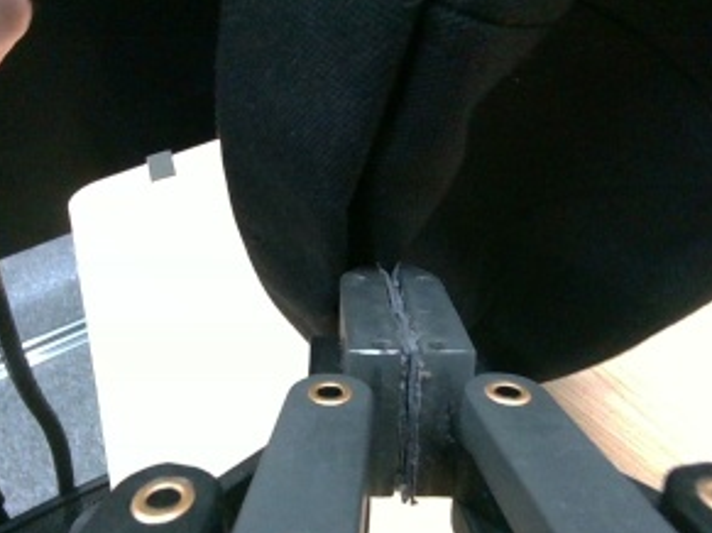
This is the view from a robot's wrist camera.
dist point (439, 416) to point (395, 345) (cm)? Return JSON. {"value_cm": 1.2}
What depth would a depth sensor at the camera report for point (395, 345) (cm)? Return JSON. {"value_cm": 7.7}
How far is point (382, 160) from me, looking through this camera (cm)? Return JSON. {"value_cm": 10.4}
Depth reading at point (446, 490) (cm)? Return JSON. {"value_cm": 7.9}
